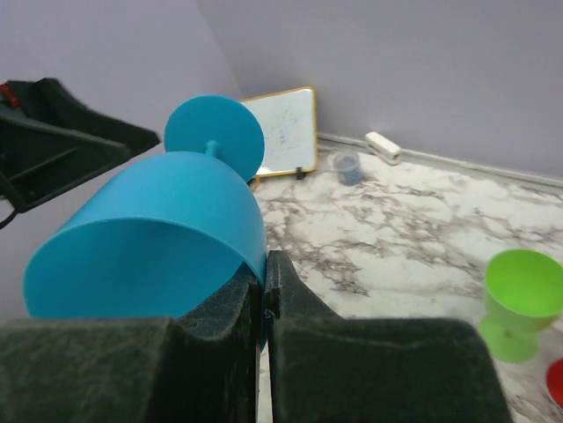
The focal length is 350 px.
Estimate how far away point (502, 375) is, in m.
0.47
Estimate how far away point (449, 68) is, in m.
0.60
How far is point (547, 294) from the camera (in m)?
0.39
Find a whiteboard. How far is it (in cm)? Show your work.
Position in the image: (284, 114)
Opposite edges: (277, 92), (293, 172)
Apparent span = √((293 - 277)² + (172 - 92)²) = 82 px
True span ≈ 21.1 cm
Distance from the camera = focal length · true span / apparent span = 350 · 21.1 / 82 = 90.1 cm
